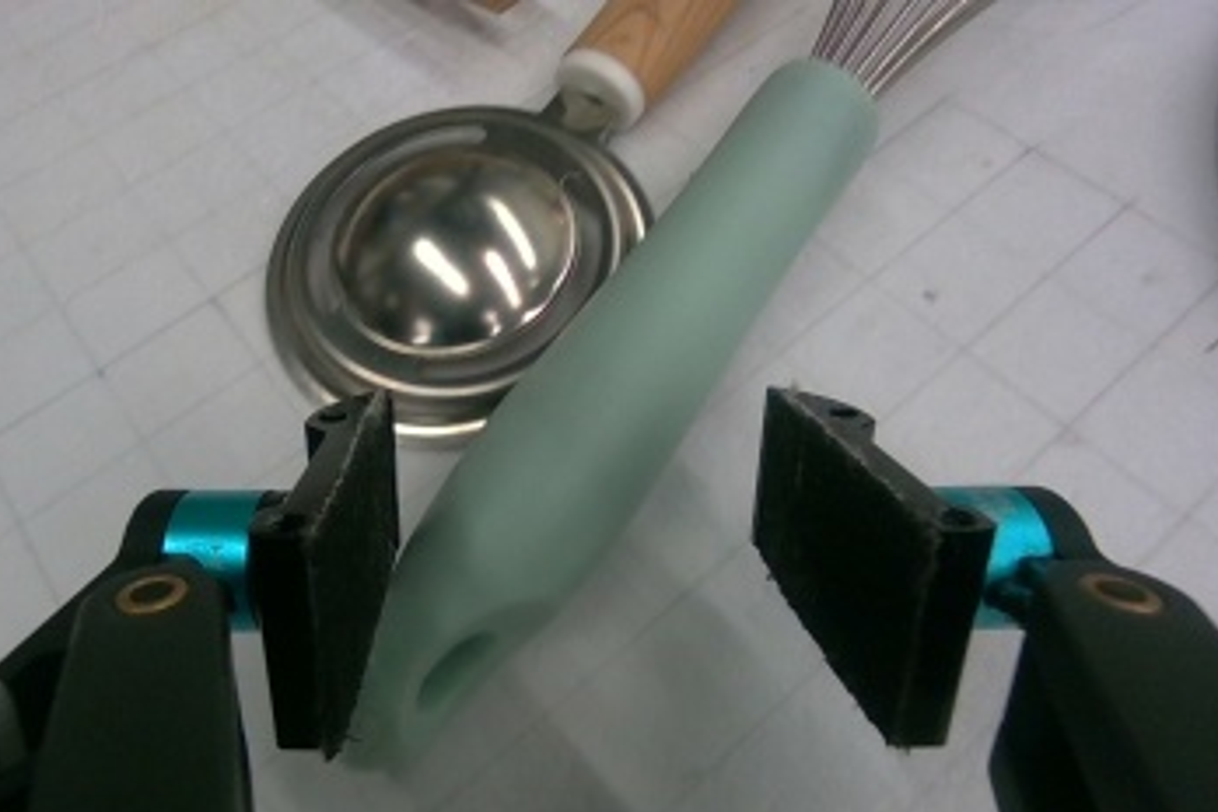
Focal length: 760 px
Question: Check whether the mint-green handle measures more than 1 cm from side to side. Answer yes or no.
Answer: Yes.

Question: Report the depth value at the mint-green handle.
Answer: Approximately 10.8 cm.

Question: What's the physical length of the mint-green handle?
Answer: Approximately 13.8 cm.

